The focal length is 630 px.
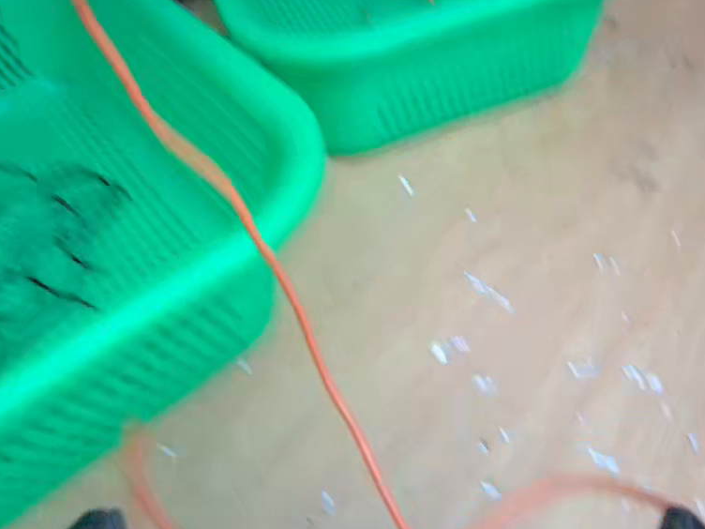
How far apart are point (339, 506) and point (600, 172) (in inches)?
8.96

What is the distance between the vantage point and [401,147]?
1.290 ft

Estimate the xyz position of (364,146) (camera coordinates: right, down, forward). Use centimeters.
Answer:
(0.8, -6.9, 38.4)

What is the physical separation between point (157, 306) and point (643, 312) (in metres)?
0.22

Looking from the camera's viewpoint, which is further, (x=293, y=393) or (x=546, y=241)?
(x=546, y=241)

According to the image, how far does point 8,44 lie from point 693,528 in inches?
19.92

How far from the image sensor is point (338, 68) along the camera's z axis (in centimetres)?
31.1

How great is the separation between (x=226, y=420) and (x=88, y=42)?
0.28 m

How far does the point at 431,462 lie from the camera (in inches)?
10.53

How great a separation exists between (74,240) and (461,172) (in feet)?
0.74

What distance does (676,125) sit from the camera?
37.9cm

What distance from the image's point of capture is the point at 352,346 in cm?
30.6

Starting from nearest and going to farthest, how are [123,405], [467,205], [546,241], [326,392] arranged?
1. [123,405]
2. [326,392]
3. [546,241]
4. [467,205]

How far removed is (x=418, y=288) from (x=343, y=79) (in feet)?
0.36

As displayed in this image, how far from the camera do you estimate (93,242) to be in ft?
1.19

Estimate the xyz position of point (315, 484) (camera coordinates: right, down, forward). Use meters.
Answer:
(-0.014, 0.082, 0.268)

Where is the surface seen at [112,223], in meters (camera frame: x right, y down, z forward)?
(-0.138, -0.023, 0.371)

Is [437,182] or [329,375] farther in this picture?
[437,182]

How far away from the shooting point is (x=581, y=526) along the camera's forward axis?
245mm

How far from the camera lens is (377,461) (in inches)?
10.64

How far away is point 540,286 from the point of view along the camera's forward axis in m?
0.32

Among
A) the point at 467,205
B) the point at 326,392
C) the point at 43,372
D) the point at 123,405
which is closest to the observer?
the point at 43,372

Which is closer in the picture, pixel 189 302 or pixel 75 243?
pixel 189 302
